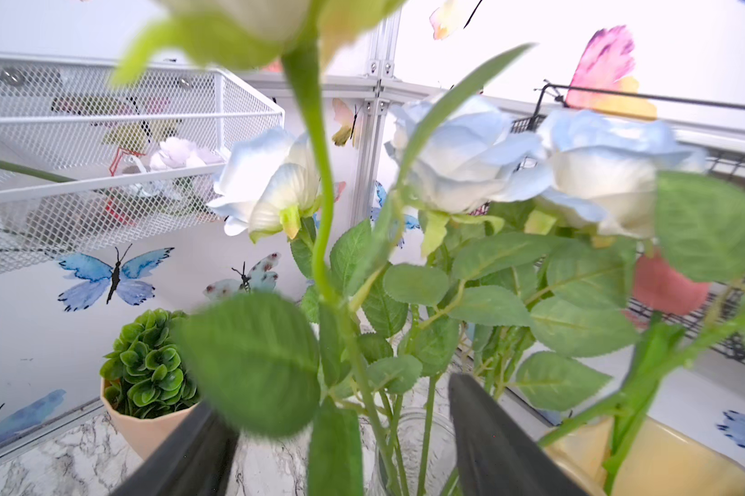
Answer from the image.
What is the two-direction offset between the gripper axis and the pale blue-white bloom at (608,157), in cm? right 11.8 centimetres; up 5.2 centimetres
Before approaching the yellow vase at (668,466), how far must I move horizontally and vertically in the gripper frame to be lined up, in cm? right 22.6 centimetres; down 14.5 centimetres
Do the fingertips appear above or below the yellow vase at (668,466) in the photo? above
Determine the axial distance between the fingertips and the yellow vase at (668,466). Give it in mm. approx. 55 millimetres
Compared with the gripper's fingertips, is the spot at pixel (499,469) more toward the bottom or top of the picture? bottom
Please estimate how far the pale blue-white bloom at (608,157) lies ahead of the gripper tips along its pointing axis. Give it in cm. approx. 7.0 centimetres
